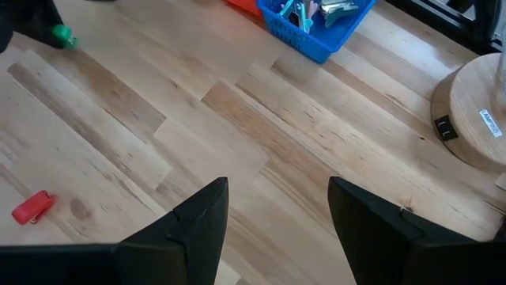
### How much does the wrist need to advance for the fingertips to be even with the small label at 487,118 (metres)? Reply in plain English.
The gripper's remaining advance to be level with the small label at 487,118 is 0.182m.

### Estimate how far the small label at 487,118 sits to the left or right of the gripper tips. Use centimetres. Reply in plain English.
Seen from the wrist camera, the small label at 487,118 is offset from the fingertips by 24.8cm right.

